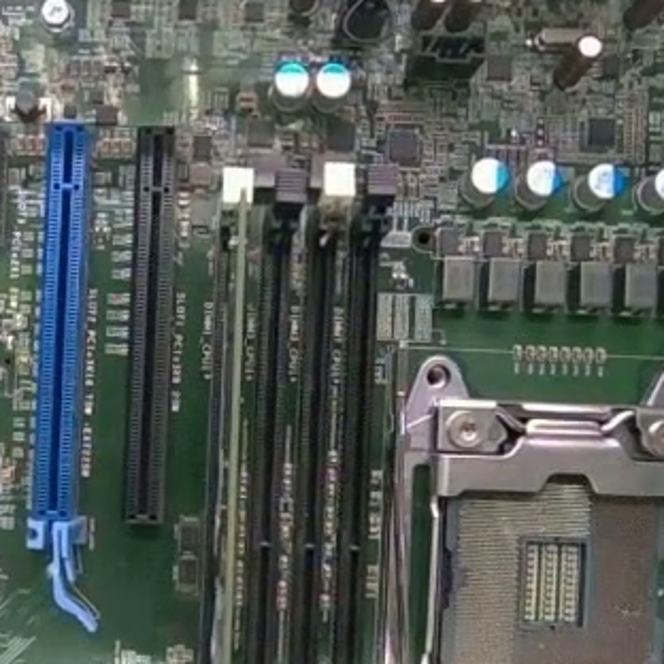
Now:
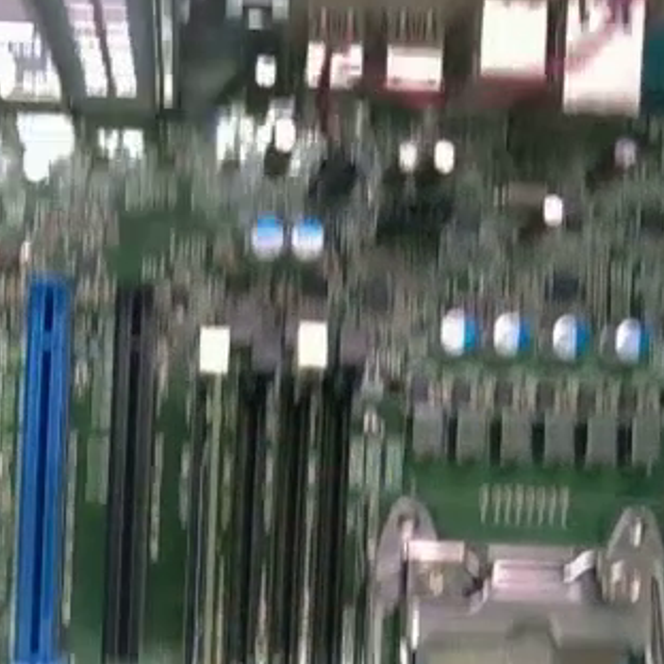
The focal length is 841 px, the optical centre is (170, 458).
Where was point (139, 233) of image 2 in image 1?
[160, 81]
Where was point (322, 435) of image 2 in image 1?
[349, 278]
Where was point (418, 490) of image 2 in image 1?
[448, 343]
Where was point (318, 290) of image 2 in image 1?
[344, 139]
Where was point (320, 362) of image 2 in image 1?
[347, 199]
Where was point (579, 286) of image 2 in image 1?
[616, 133]
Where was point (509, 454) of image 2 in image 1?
[543, 302]
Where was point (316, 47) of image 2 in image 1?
out of view
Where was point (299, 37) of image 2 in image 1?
out of view
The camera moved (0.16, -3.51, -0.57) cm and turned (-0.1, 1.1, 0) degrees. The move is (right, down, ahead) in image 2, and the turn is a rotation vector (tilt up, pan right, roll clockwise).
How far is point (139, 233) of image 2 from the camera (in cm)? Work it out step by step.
Match in image 1: (160, 81)
Lens distortion: small
With the camera's turn undone = (160, 81) rotated by (0.1, -1.1, 0) degrees = (144, 79)
Shift in y = 79 − 233 = -154 px
Pixels from centre = 79 − 458 = -379 px
Depth = (focal length × move down − pixels from centre × move ahead) / shift = (841 × (-3.51) − (-379) × (-0.57)) / (-154) = (-2951.91 − 216.03) / (-154) = -3167.94 / (-154) = 20.6 cm
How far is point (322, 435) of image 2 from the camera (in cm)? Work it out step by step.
Match in image 1: (349, 278)
Lens distortion: small
With the camera's turn undone = (349, 278) rotated by (0.1, -1.1, 0) degrees = (332, 277)
Shift in y = 277 − 435 = -158 px
Pixels from centre = 277 − 458 = -181 px
Depth = (focal length × move down − pixels from centre × move ahead) / shift = (841 × (-3.51) − (-181) × (-0.57)) / (-158) = (-2951.91 − 103.17) / (-158) = -3055.08 / (-158) = 19.3 cm
